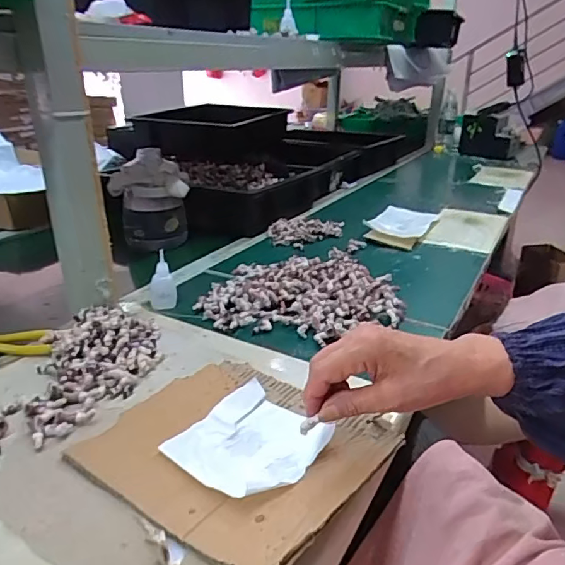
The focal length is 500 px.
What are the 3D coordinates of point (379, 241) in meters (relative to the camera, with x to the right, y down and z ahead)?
(0.183, -0.077, 0.948)

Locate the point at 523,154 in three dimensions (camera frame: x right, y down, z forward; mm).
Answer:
(962, -509, 1995)

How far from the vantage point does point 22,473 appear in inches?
16.41

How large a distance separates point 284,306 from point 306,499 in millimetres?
354

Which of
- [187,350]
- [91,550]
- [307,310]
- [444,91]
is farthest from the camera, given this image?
[444,91]

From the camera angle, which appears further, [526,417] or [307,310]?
[307,310]

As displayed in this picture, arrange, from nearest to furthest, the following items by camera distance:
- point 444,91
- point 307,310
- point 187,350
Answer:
point 187,350, point 307,310, point 444,91

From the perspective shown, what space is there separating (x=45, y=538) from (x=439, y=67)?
6.554 ft

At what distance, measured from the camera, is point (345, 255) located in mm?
880

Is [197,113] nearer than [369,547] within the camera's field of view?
No

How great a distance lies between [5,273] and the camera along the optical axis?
3.377 ft

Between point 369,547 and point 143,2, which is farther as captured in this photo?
point 143,2

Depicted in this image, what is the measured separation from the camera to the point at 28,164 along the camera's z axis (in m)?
1.418

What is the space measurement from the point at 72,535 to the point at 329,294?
0.434m

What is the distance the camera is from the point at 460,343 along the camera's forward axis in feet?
1.288

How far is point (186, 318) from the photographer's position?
2.223ft

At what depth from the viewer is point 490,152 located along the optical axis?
1759mm

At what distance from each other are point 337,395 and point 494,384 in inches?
4.66

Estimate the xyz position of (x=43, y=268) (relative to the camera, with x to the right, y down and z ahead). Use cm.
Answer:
(-50.5, -2.9, 105.9)

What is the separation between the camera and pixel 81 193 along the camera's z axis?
1.977 ft

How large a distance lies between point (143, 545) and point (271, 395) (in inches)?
7.68

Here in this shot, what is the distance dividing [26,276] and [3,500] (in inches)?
30.14

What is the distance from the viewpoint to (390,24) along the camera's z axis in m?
1.157
